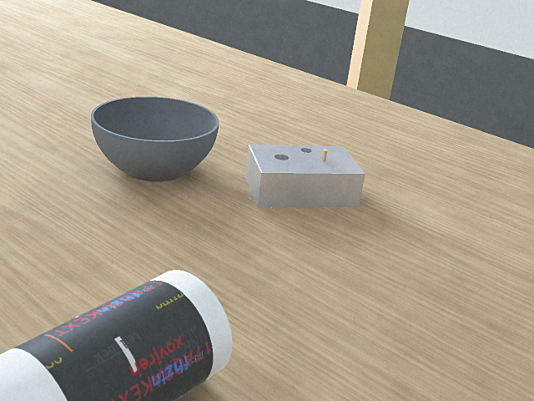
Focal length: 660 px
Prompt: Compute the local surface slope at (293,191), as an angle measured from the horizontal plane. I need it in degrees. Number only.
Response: 90

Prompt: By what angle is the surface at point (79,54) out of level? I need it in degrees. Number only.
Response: 0

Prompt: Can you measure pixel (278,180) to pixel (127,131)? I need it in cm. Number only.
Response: 17.2

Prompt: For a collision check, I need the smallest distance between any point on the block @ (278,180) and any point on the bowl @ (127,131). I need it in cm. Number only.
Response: 3.1

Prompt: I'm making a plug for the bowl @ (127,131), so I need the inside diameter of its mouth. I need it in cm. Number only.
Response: 11.0

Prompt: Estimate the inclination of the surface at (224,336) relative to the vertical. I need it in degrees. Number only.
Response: 20

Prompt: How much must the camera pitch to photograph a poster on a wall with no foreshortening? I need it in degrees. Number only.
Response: 27

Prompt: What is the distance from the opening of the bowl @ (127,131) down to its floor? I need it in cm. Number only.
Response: 4.7

